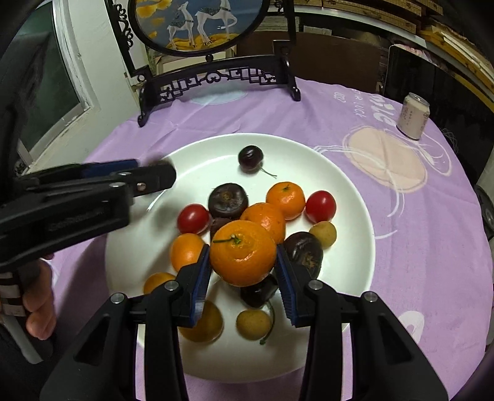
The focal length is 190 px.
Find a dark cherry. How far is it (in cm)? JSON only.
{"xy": [251, 157], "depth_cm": 21.0}
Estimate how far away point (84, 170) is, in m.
0.109
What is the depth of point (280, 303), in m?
0.138
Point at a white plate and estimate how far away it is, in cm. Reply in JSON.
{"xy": [355, 191], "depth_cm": 16.2}
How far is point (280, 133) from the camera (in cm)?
28.6
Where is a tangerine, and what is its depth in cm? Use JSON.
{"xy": [243, 253], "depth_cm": 9.6}
